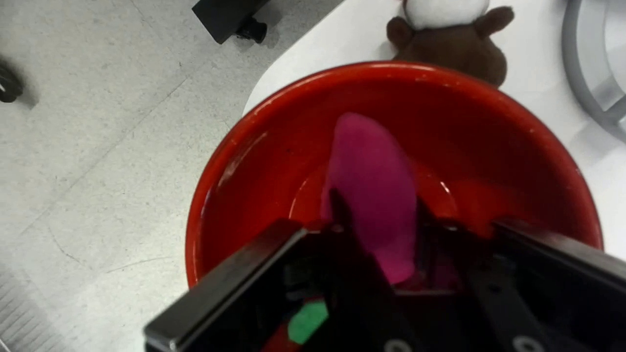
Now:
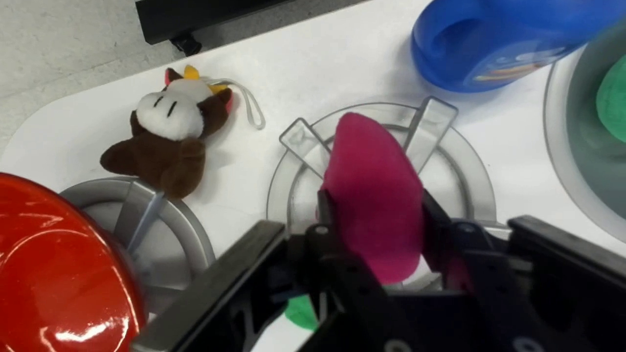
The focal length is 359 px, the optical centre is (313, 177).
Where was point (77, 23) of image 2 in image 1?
[137, 60]
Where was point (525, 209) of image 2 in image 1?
out of view
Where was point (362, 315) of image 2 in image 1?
on the gripper
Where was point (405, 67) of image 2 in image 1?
out of view
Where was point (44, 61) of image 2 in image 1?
[124, 109]
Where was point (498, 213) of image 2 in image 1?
out of view
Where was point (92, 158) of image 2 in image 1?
hidden
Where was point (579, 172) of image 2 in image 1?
out of view
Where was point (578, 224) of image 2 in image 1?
out of view
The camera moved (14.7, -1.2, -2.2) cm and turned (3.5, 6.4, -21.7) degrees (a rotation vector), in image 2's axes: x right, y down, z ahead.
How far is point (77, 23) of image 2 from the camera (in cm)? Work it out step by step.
Match in image 1: (137, 60)
Lens distortion: small
With the camera's turn undone = (137, 60) rotated by (-3.5, -6.4, 21.7) degrees = (145, 12)
Shift in x = 145 - 77 = 68 px
Pixels from centre = 145 - 313 = -168 px
Depth = (focal length · move right - pixels from centre · move ahead) / shift = (359 · 14.7 - (-168) · (-2.2)) / 68 = (5277.3 - 369.6) / 68 = 4907.7 / 68 = 72.2 cm
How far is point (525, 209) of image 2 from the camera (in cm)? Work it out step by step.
Match in image 1: out of view, so can't triangulate
Depth ≈ 20.2 cm
